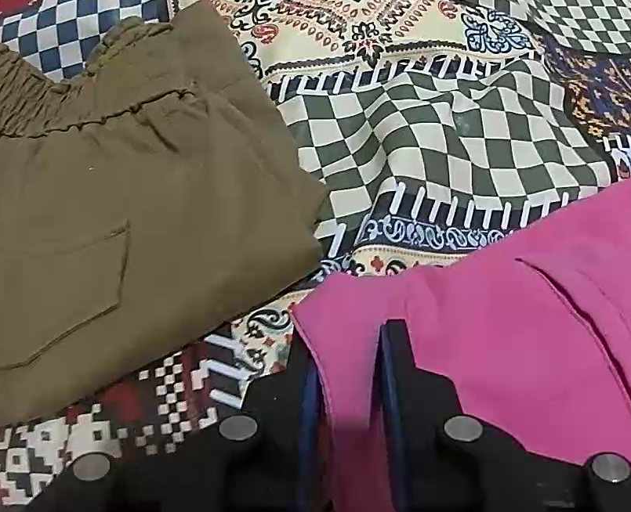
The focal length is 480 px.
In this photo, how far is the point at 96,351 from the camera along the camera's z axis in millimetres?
151

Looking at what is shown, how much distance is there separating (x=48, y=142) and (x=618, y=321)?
0.802 ft

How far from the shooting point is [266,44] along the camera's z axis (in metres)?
0.244

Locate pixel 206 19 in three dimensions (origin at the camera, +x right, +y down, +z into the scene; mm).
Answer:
(-64, -134, 248)

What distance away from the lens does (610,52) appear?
0.323 metres

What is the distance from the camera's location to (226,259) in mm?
156

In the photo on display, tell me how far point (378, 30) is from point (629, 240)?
168 mm

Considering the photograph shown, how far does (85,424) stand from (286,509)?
113 mm

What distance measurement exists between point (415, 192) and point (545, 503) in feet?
0.422

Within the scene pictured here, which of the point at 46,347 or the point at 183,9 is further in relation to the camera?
the point at 183,9

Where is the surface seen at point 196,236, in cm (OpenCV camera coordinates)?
(-4.2, -0.6, 16.6)

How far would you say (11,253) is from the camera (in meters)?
0.167

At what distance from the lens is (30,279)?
0.164 meters

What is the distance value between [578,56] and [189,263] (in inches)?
12.81

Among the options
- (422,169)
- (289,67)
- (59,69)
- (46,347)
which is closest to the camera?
(46,347)

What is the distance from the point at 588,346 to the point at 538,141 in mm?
127

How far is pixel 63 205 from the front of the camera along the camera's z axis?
0.595ft

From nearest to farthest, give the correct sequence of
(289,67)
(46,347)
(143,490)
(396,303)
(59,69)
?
(143,490) < (396,303) < (46,347) < (289,67) < (59,69)

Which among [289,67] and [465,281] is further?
[289,67]

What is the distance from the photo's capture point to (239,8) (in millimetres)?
255

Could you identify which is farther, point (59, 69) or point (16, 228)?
point (59, 69)

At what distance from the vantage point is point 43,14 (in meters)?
0.252

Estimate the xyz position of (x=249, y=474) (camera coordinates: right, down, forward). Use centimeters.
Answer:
(-1.1, 3.6, 7.3)
